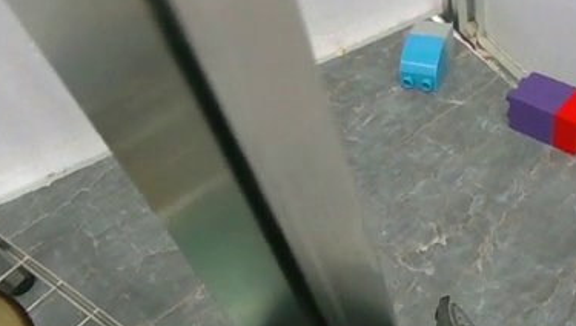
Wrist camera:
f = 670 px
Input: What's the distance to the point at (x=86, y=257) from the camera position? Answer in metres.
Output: 0.505 meters
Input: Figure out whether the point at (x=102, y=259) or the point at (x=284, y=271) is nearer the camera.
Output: the point at (x=284, y=271)
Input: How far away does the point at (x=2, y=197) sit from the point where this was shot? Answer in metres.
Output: 0.600 meters
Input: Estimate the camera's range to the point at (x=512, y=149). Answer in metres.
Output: 0.473 meters
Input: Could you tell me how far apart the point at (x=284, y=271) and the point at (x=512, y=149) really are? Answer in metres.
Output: 0.437 meters
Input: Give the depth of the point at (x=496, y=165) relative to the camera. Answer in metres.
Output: 0.466 meters
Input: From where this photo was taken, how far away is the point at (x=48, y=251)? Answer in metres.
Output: 0.520 meters
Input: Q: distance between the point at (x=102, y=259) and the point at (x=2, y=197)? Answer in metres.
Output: 0.150 meters
